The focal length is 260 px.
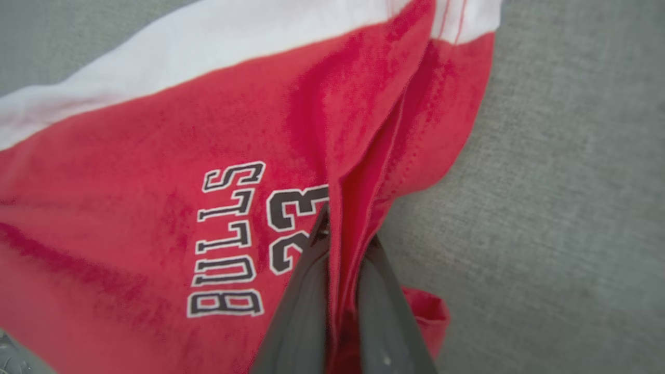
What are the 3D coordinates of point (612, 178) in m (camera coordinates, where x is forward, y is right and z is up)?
(0.072, 0.083, 0.002)

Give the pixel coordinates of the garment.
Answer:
(156, 172)

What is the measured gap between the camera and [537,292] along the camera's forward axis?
7.7cm

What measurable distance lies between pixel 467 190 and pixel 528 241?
23mm

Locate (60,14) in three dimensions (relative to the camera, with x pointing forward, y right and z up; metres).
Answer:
(0.156, -0.182, 0.116)

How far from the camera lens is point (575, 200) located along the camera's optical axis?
0.074 metres

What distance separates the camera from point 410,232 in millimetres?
87

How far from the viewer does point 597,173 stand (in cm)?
7.3

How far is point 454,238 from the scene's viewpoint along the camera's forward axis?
3.29 inches

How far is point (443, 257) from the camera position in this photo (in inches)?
3.32

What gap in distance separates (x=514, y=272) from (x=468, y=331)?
0.079ft

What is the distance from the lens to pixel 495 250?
8.0cm

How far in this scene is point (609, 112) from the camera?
0.073 m

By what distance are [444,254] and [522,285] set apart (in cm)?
2.4

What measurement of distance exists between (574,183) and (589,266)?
2.5 centimetres
